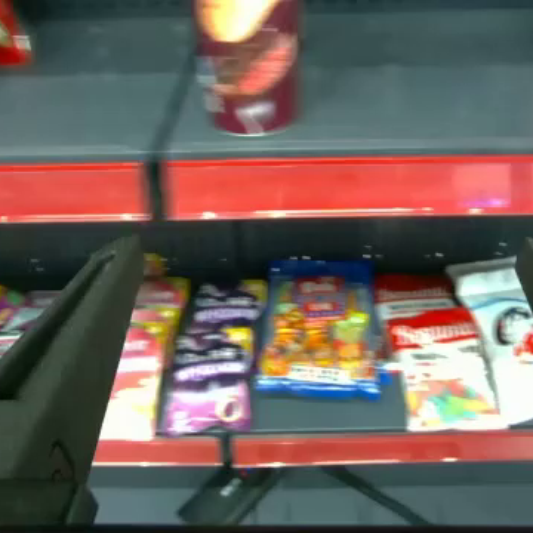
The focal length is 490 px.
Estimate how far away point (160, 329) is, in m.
0.693
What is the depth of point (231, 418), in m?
0.620
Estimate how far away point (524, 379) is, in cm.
64.3
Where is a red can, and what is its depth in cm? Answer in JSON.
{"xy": [246, 27], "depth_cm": 28.8}
